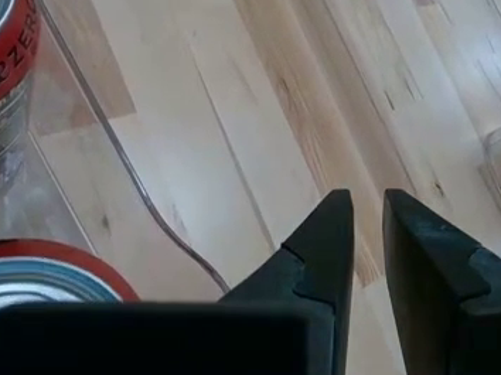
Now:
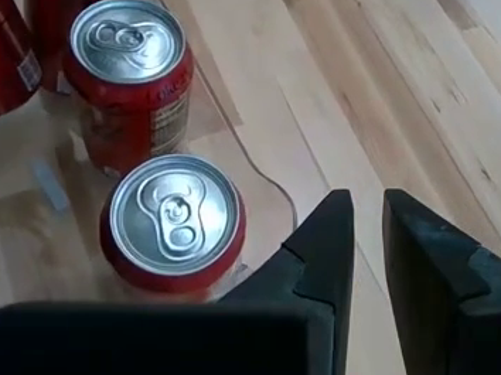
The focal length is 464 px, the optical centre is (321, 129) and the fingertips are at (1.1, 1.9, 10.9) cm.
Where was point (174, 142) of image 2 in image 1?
[5, 155]
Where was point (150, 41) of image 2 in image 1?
out of view
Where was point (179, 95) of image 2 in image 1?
[8, 89]
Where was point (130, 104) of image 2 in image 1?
out of view
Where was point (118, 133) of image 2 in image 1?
out of view
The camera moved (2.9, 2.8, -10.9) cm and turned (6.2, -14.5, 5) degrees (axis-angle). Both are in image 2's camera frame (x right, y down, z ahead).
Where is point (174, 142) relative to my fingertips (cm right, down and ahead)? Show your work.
Match in image 1: (5, 155)
Lens distortion: small
With the camera's turn undone = (5, 155) rotated by (-6.2, 14.5, -5) degrees = (156, 220)
Parallax in y = 220 - 142 = 78 px
Pixels from centre = 220 - 129 = 91 px
Depth = (focal length · move down - pixels from centre · move ahead) / parallax = (464 · 2.8 - 91 · (-10.9)) / 78 = (1299.2 - (-991.9)) / 78 = 2291.1 / 78 = 29.4 cm
Right of the camera = (x - centre x) · depth / focal length = (174 - 321) · 29.4 / 464 = -9.3 cm
Down from the camera = (y - centre y) · depth / focal length = (142 - 129) · 29.4 / 464 = 0.8 cm
From the fingertips = (right, down, depth) - fingertips = (-9.3, 0.8, 29.4) - (1.1, 1.9, 10.9) = (-10.4, -1.1, 18.5) cm
Would the fingertips close on that exact spot? no
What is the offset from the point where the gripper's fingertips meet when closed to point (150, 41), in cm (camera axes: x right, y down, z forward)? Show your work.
Match in image 1: out of view, so can't triangulate
Depth by eye ≈ 23.4 cm
Right of the camera = (x - centre x) · depth / focal length = (150 - 321) · 23.4 / 464 = -8.6 cm
Down from the camera = (y - centre y) · depth / focal length = (41 - 129) · 23.4 / 464 = -4.4 cm
From the fingertips = (right, down, depth) - fingertips = (-8.6, -4.4, 23.4) - (1.1, 1.9, 10.9) = (-9.7, -6.3, 12.5) cm
Would the fingertips close on that exact spot? no
